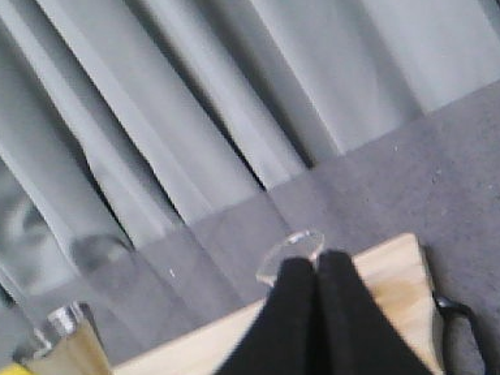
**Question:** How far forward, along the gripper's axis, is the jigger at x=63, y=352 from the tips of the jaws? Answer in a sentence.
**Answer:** The jigger at x=63, y=352 lies ahead of the gripper tips, along the gripper axis, by 18.2 centimetres.

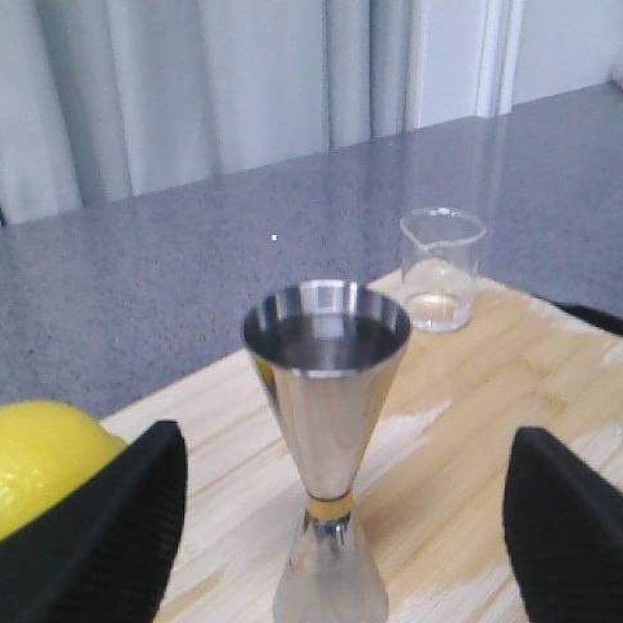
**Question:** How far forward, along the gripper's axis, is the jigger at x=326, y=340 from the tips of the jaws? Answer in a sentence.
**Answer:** The jigger at x=326, y=340 lies ahead of the gripper tips, along the gripper axis, by 7.6 centimetres.

